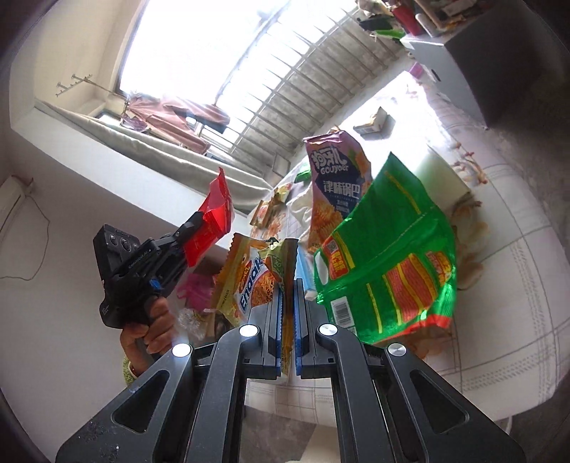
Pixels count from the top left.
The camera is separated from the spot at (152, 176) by 43.3 inches.
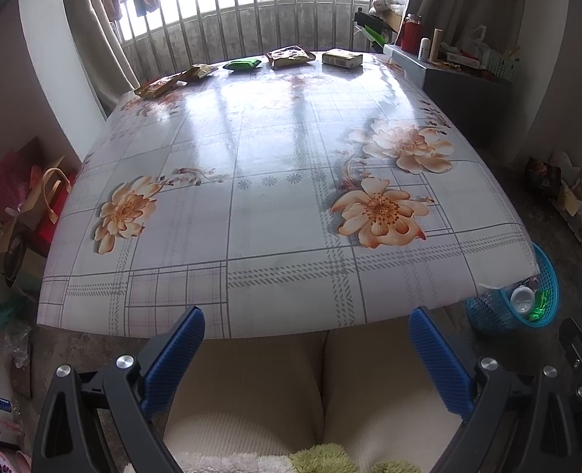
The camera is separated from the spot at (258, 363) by 8.8 inches.
